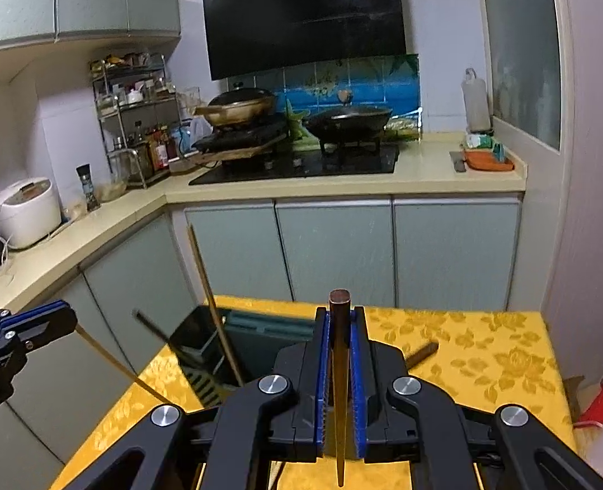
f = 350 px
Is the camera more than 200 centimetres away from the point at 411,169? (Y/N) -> N.
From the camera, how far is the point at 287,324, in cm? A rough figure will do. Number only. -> 35
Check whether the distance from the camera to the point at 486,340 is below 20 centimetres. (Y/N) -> N.
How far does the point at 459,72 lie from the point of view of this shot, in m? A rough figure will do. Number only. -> 1.18
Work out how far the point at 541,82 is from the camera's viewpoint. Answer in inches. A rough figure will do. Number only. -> 24
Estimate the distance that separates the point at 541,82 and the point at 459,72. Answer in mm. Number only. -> 653
